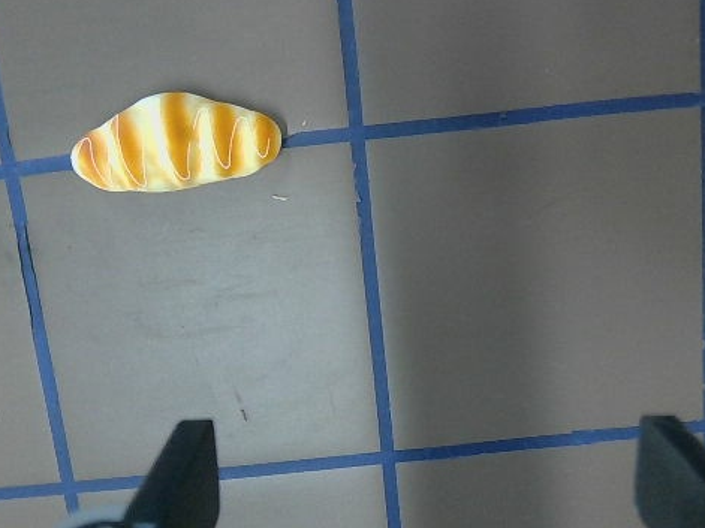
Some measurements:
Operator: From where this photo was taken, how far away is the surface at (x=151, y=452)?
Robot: around 0.531 m
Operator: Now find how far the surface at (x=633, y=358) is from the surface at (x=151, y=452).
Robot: around 0.365 m
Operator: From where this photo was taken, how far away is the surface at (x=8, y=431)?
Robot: around 0.530 m
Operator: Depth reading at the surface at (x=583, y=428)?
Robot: around 0.520 m
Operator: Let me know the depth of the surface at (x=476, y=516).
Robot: around 0.535 m
